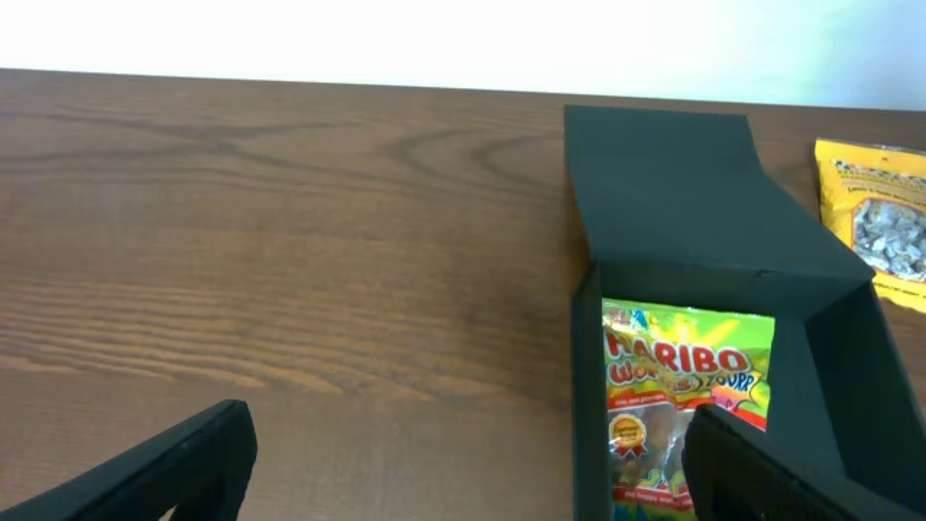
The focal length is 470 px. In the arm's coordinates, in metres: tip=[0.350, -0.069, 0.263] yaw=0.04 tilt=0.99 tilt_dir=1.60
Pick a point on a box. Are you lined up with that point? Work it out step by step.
Box: at (695, 217)
Going straight down, the gripper lands at: (458, 505)
Gap right in the image ≈ 0.190 m
Gap up in the image ≈ 0.208 m
Image right, in the arm's axes = (cos(yaw), sin(yaw)) = (cos(0.04), sin(0.04)) = (0.999, 0.040)
Image up, in the arm's axes = (-sin(yaw), cos(yaw)) = (-0.040, 0.999)
Move = gap right * image right + gap up * image up = 0.190 * (0.999, 0.040) + 0.208 * (-0.040, 0.999) = (0.181, 0.215) m
New position = tip + move = (0.350, -0.069) + (0.181, 0.215) = (0.531, 0.146) m
Distance to move = sqrt(0.181^2 + 0.215^2) = 0.281 m
Lined up (within 0.02 m)? 0.281 >= 0.02, so no
